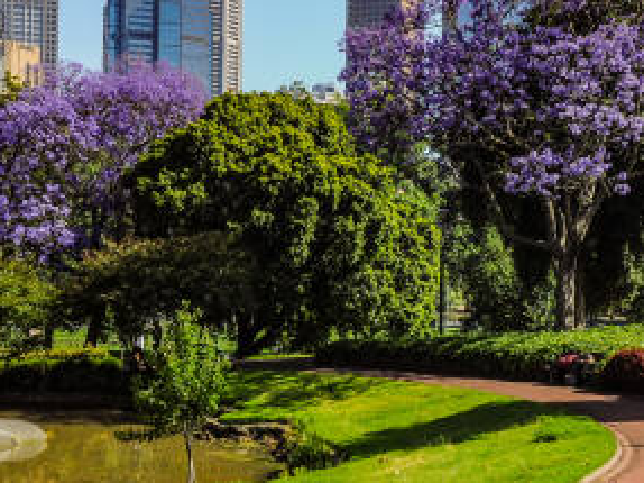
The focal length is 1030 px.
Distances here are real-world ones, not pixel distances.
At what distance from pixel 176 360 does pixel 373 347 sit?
16.3 meters

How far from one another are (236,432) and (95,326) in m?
11.0

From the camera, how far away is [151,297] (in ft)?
103

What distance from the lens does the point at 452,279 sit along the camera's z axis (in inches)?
2298

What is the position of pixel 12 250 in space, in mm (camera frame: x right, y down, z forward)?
(-11926, 299, 41599)

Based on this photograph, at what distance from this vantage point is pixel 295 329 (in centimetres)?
3715

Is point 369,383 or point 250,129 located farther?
point 250,129

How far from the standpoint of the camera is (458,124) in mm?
30561

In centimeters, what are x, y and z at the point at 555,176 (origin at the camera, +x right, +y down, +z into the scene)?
(639, -178, 2779)

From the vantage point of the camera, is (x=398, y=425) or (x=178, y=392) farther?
(x=398, y=425)

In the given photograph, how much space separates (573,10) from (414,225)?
10.3 metres

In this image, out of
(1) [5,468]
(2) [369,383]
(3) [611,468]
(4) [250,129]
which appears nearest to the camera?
(3) [611,468]

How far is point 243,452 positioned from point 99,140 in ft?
66.5

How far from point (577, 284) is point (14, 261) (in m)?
19.8

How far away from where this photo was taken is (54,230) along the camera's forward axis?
1604 inches

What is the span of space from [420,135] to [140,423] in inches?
461

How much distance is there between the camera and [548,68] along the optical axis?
90.7 ft

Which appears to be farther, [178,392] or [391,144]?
[391,144]

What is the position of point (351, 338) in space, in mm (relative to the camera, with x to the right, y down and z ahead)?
(1087, 3481, 37753)

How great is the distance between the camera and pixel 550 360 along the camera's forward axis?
92.5ft

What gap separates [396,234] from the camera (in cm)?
3563

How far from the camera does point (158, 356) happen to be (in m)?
26.0

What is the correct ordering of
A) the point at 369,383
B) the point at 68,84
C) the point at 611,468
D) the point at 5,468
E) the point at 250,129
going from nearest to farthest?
1. the point at 611,468
2. the point at 5,468
3. the point at 369,383
4. the point at 250,129
5. the point at 68,84
